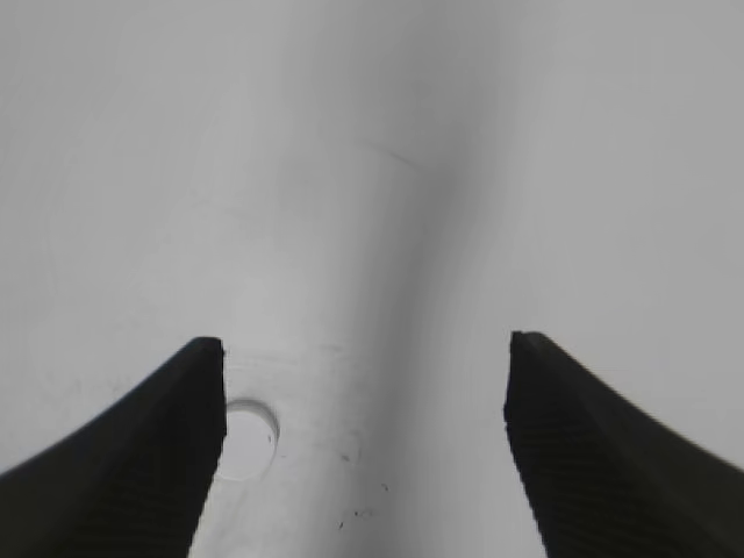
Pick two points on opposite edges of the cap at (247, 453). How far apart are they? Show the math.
Actual size ≈ 4.5 cm
Edge pixels: (243, 482), (255, 401)
Apparent size = √((255 − 243)² + (482 − 401)²) = 82 px
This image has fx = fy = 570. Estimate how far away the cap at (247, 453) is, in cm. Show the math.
Distance from the camera = focal length × actual size ÷ apparent size = 570 × 4.5 ÷ 82 = 31.3 cm
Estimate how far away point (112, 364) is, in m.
0.307
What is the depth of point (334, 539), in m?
0.325
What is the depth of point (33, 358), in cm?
30.4
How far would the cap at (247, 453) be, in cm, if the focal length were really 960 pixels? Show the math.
Distance from the camera = focal length × actual size ÷ apparent size = 960 × 4.5 ÷ 82 = 52.7 cm
